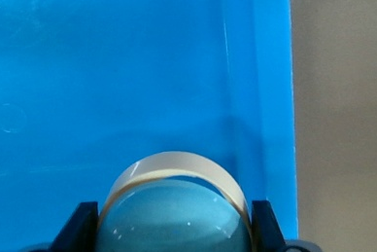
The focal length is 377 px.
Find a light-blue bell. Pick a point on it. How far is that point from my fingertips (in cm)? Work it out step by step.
Where the fingertips would meet: pixel (173, 216), depth ≈ 16.4 cm
Light-blue bell: pixel (174, 234), depth ≈ 12.2 cm
Forward = object depth - fingertip depth = 12.2 - 16.4 = -4.2 cm
Right of the fingertips ≈ 0.3 cm
Down from the fingertips ≈ -0.9 cm
Total distance = sqrt(forward^2 + right^2 + down^2) = sqrt((-4.2)^2 + 0.3^2 + (-0.9)^2) = 4.3 cm
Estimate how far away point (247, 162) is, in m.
0.191
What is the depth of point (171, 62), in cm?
18.2
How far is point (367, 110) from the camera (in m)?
0.194
